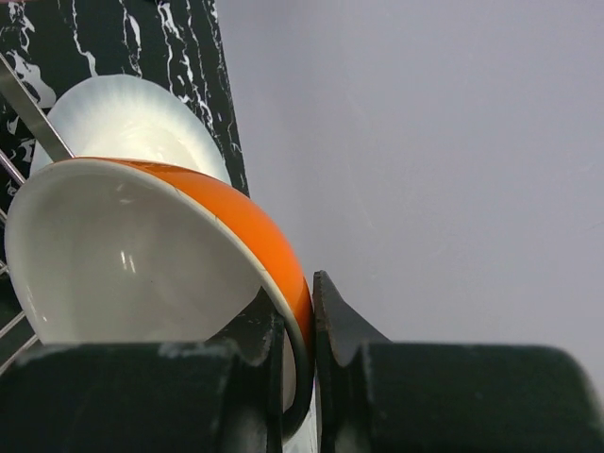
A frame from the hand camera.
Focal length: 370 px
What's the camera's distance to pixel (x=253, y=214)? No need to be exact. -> 5 inches
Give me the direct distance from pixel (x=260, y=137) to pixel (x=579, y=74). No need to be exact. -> 16 inches
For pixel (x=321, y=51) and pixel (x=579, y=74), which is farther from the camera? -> pixel (x=321, y=51)
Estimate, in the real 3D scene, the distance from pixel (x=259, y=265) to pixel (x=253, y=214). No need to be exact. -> 1 inch
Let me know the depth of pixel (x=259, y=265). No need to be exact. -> 4 inches
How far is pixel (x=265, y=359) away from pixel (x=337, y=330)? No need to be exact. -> 1 inch
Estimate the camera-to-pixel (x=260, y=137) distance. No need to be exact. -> 21 inches
